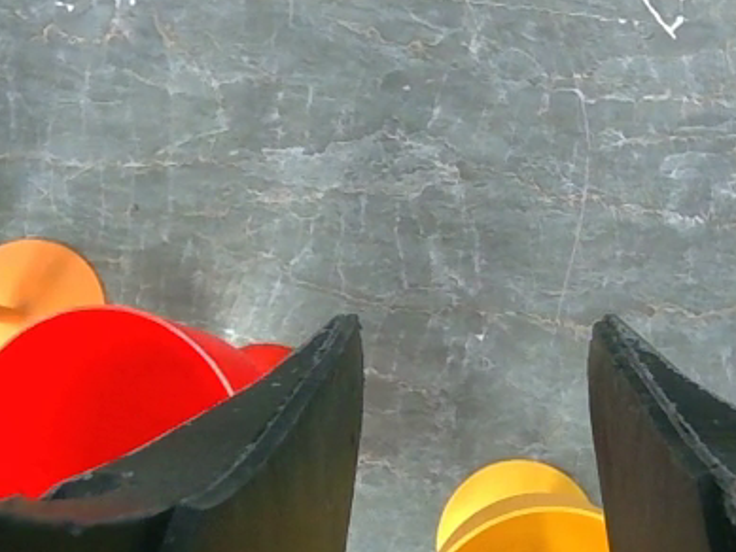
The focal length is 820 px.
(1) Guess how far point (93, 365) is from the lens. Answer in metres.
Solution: 0.266 metres
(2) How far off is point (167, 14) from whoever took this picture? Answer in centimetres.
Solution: 42.6 centimetres
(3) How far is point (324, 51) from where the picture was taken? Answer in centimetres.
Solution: 41.3 centimetres
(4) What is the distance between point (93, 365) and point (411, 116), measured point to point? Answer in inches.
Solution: 8.0 inches
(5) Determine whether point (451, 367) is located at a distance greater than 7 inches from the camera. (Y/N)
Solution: Y
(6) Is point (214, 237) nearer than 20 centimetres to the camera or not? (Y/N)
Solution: N
